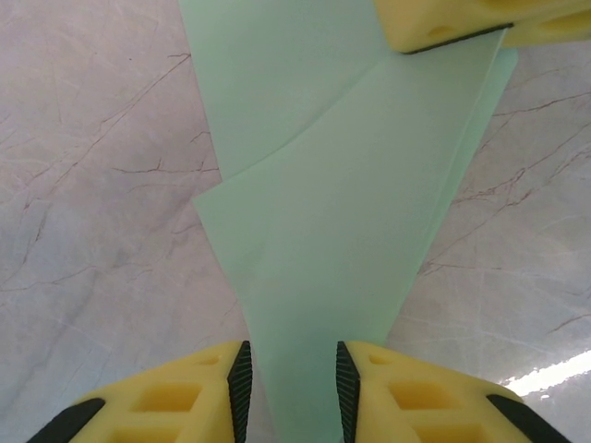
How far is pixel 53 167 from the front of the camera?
0.408ft

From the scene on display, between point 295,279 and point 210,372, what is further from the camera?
point 295,279

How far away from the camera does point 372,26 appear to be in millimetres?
111

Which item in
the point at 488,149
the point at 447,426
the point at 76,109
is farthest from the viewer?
the point at 76,109

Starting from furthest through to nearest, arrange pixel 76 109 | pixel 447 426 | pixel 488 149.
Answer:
pixel 76 109 > pixel 488 149 > pixel 447 426

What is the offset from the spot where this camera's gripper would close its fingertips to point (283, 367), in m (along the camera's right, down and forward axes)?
(-0.003, 0.007, 0.014)

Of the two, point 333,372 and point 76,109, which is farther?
point 76,109

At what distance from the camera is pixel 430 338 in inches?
3.96

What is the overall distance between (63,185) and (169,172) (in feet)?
0.129

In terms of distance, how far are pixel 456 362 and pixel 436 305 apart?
0.016 meters

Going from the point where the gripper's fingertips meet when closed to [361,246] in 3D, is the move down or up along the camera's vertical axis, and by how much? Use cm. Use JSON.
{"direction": "up", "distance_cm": 2.8}

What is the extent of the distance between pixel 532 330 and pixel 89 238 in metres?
0.136

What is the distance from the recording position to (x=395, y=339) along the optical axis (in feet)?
0.335

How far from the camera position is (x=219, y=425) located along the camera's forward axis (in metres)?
0.061

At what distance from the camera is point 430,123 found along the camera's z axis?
106 millimetres

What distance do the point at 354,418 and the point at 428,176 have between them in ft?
0.221

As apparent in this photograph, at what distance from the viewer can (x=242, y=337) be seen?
109 millimetres

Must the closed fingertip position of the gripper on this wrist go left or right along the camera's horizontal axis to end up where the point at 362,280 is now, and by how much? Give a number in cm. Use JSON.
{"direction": "right", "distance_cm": 2.0}

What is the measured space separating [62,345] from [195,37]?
11.1 cm

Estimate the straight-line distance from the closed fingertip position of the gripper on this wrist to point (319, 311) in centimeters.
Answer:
1.8

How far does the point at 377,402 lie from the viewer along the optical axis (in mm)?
61

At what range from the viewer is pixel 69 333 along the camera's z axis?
118 millimetres

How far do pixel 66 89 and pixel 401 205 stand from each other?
0.121 meters

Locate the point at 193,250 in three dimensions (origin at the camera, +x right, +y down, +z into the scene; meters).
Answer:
(-0.030, 0.009, 0.114)

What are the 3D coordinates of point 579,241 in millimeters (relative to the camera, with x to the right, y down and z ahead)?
(78, 5, 97)

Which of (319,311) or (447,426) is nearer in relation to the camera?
(447,426)

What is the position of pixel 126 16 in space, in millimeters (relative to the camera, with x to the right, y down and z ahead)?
(-57, -72, 126)
